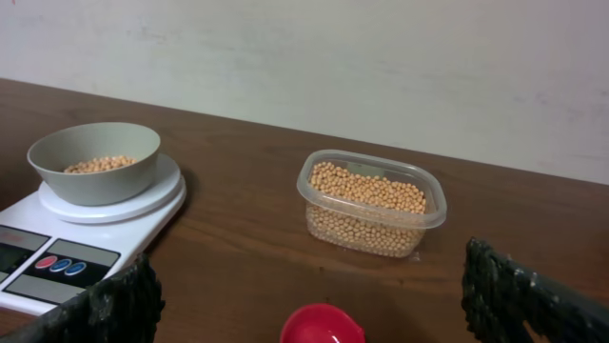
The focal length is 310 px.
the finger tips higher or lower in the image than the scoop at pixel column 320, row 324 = Higher.
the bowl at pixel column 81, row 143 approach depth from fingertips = 260 mm.
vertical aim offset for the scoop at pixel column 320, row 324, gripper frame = 138 mm down.
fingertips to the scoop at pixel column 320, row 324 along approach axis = 97 mm.
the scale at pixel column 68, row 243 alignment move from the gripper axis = 218 mm to the left and 110 mm down.
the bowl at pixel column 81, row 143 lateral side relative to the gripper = Left.
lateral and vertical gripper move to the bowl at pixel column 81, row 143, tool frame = 256 mm to the left and 48 mm down.
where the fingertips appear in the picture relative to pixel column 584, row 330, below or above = Above.
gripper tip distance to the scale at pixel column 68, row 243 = 290 mm.
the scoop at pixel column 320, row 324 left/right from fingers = 14 mm to the right.
